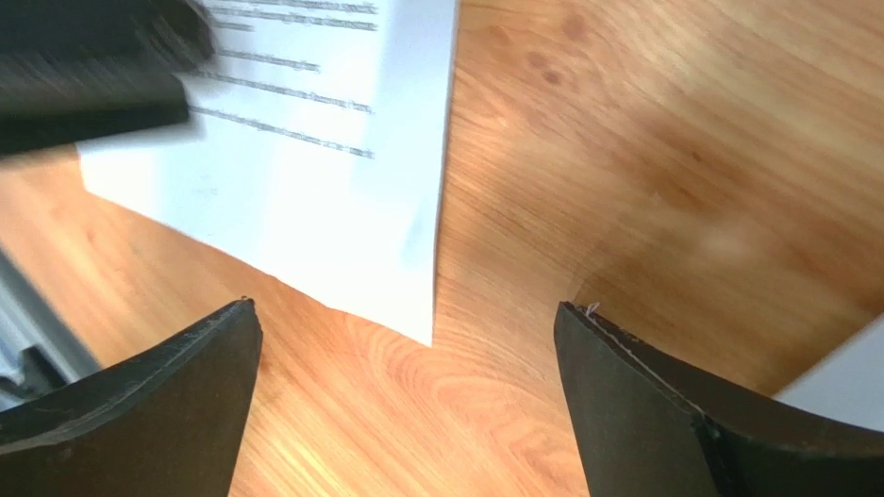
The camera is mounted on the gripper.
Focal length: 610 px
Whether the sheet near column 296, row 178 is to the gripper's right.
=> nope
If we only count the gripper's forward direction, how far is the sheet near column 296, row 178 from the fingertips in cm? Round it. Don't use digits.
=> six centimetres
